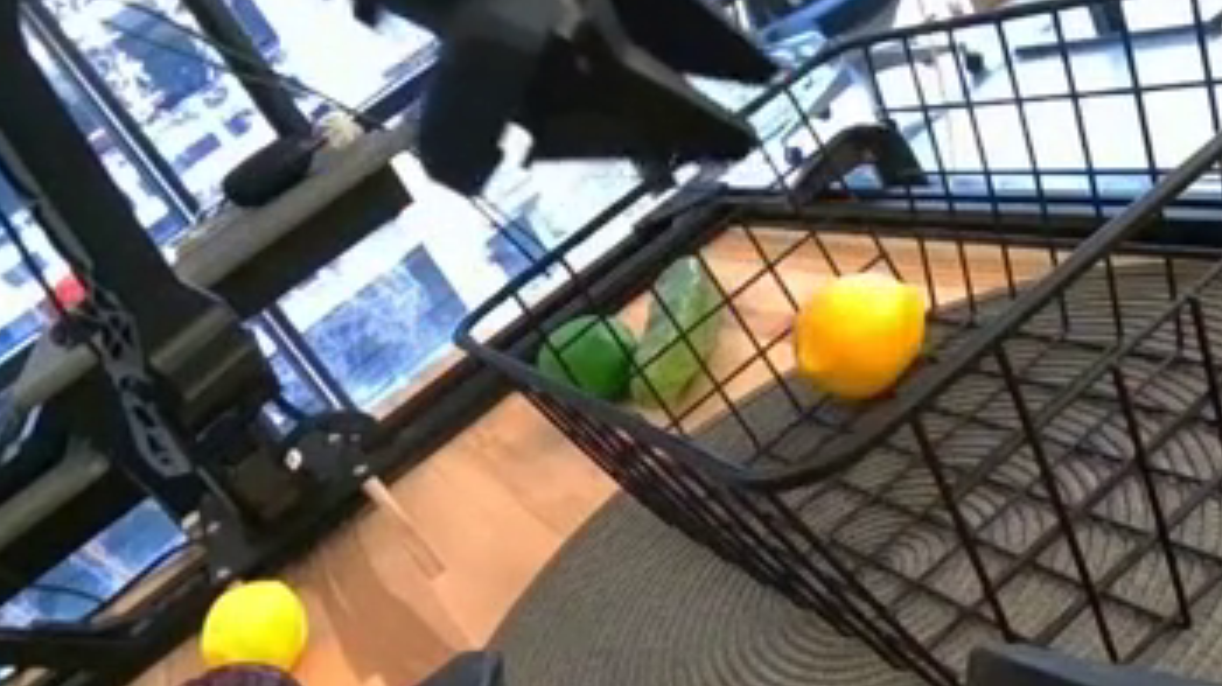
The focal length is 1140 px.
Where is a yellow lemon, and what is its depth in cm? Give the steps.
Pixel: (863, 323)
Opposite edges: (796, 336), (922, 336)
Span in pixels = 922 - 796 = 126 px
Actual span ≈ 5.4 cm
Depth = focal length * actual span / span in pixels = 1140 * 5.4 / 126 = 48.9 cm
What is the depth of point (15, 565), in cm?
107.5
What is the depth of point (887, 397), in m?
0.506
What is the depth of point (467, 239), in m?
3.532
